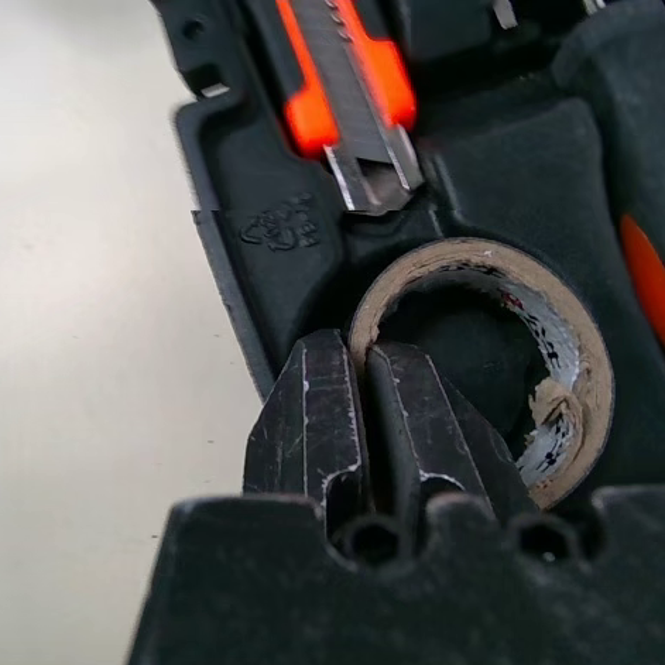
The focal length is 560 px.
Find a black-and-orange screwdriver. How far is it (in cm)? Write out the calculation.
Position in the image: (350, 109)
Endpoints: (286, 117), (407, 75)
Span in pixels = sqrt((407 - 286)^2 + (117 - 75)^2) = 128 px
Actual span: about 2.7 cm
Distance from the camera = focal length * actual span / span in pixels = 560 * 2.7 / 128 = 11.8 cm
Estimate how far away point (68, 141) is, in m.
0.144
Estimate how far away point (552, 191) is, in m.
0.109
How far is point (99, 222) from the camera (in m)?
0.139
